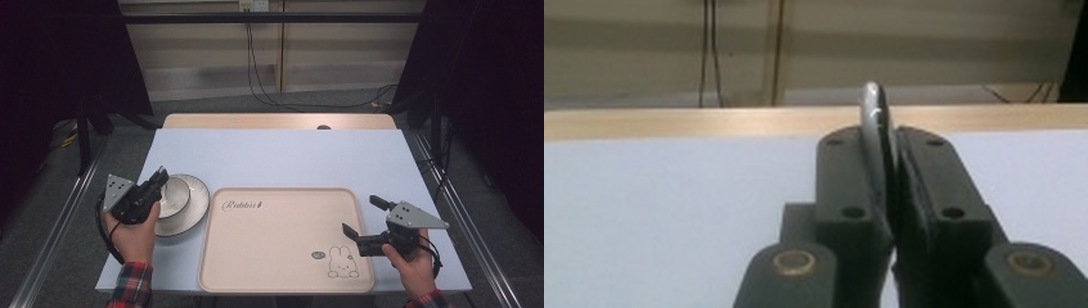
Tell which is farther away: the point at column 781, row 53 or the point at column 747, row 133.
The point at column 781, row 53.
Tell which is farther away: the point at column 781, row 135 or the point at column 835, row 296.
The point at column 781, row 135.
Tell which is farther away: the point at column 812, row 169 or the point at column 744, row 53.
The point at column 744, row 53.
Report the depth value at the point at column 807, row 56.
Approx. 153.5 cm.
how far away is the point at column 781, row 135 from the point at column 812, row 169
Approx. 8.9 cm.
